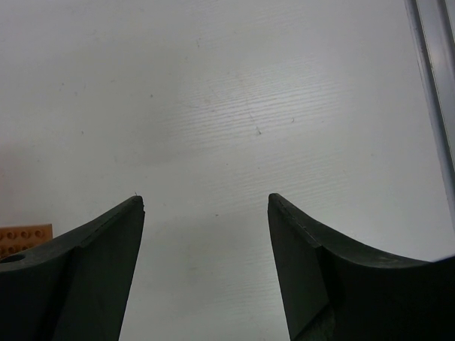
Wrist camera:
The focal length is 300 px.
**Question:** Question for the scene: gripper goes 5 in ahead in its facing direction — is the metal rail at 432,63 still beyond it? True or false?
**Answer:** true

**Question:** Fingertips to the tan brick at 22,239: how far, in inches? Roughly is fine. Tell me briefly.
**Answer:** 11 in from the fingertips.

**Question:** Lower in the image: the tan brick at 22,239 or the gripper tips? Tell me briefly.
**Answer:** In the image, the tan brick at 22,239 appears lower than the gripper tips.

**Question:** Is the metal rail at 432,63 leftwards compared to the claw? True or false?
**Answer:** false

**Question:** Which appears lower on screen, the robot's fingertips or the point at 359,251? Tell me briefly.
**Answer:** The point at 359,251 is lower in the picture.

